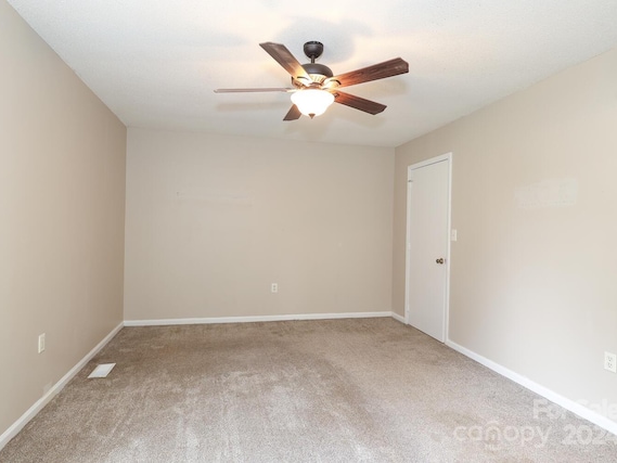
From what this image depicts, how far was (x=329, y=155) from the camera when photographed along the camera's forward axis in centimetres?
472

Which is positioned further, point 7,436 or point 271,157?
point 271,157

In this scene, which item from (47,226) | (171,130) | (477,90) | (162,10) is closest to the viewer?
(162,10)

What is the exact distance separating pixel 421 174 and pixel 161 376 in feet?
11.7

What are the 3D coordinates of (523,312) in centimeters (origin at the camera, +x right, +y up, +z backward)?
(173, -66, -283)

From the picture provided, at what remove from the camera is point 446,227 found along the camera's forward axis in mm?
3768

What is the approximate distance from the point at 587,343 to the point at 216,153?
13.2ft

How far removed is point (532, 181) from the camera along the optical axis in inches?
109

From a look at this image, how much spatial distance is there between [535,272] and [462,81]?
5.24 ft

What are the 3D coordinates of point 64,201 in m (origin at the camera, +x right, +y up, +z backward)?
(-1.81, 0.23, -2.50)

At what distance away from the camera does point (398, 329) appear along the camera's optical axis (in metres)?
4.30

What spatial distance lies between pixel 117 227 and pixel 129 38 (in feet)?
7.54

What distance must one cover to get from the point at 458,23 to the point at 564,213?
5.04 feet

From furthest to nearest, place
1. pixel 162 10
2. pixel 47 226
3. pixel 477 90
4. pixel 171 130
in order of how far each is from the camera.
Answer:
pixel 171 130, pixel 477 90, pixel 47 226, pixel 162 10

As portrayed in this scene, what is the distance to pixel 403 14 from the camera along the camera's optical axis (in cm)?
190

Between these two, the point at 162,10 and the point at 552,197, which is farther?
the point at 552,197

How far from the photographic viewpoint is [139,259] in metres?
4.13

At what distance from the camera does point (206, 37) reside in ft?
6.88

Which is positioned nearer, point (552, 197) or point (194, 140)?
point (552, 197)

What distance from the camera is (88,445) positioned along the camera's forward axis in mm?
1864

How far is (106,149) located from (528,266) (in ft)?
13.1

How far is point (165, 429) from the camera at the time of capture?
2029 mm

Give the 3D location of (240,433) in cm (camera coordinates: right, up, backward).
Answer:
(-41, -120, -203)
